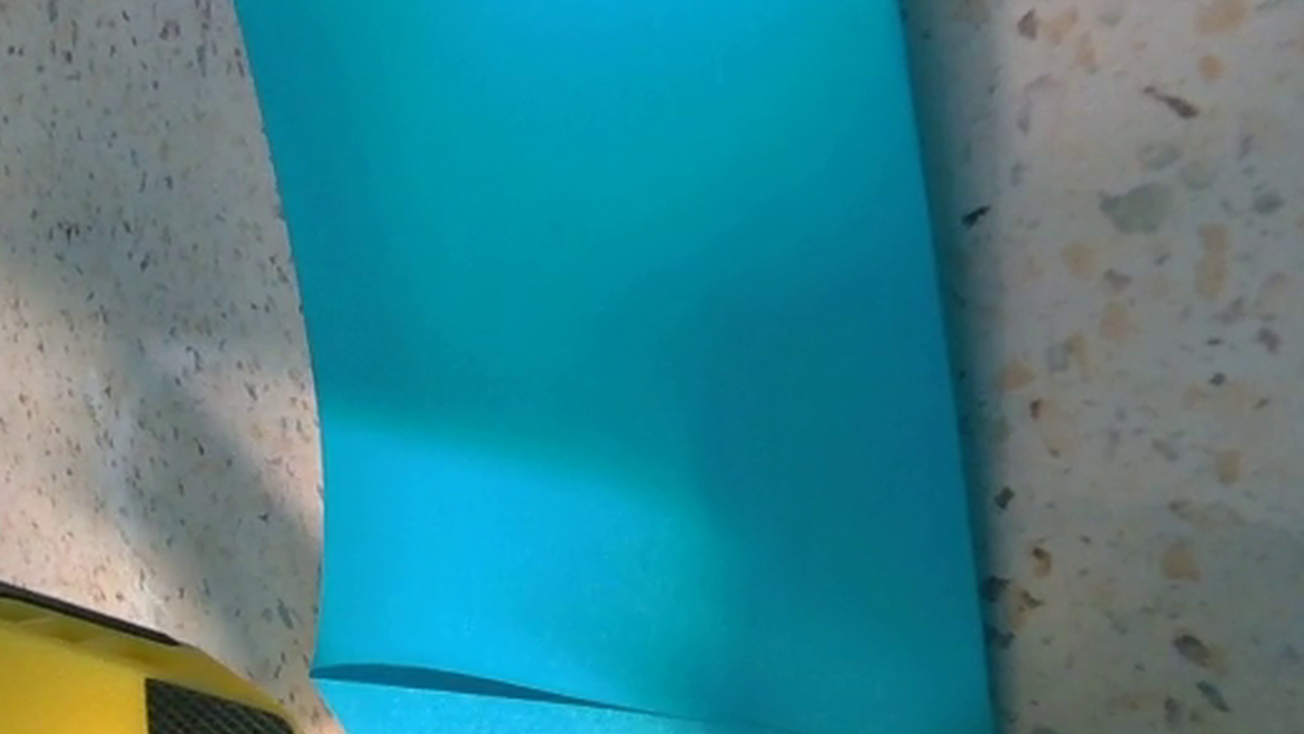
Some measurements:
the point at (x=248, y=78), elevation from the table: 0.0 inches.
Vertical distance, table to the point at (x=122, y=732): 1.2 inches.
